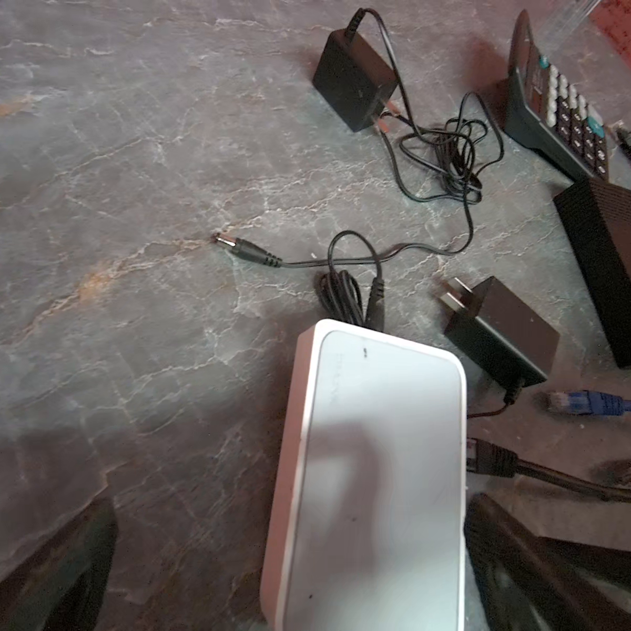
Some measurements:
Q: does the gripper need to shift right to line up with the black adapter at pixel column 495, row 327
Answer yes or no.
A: Yes.
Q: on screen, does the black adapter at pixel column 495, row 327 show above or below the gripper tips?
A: Above.
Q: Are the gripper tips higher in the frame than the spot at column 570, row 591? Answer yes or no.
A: Yes.
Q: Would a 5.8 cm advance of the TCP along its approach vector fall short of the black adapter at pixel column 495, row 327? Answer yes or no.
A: Yes.
